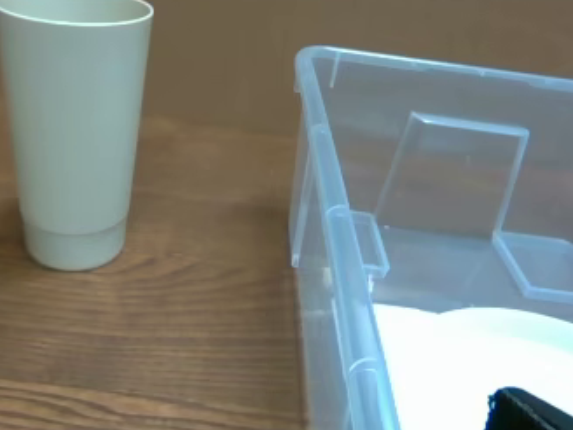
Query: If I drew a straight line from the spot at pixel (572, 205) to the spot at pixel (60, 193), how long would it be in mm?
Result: About 398 millimetres.
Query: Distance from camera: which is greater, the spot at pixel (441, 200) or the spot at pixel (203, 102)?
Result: The spot at pixel (203, 102), I'd say.
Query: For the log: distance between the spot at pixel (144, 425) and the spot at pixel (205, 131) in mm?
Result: About 367 millimetres.
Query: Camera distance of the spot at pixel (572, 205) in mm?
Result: Its depth is about 490 millimetres.
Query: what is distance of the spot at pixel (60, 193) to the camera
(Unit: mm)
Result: About 327 millimetres from the camera.
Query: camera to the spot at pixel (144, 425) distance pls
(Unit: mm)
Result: 278 millimetres or so.
